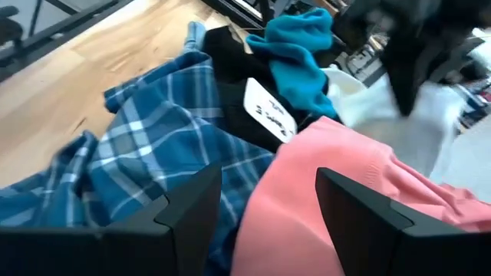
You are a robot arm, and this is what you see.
Would the plaid shirt at pixel (106,176) appear on the left or right if this photo were shown mirrored?
1: right
2: left
1: right
Is the pixel column number of the plaid shirt at pixel (106,176) higher than that of the image's centre column?
1: no
2: yes
1: no
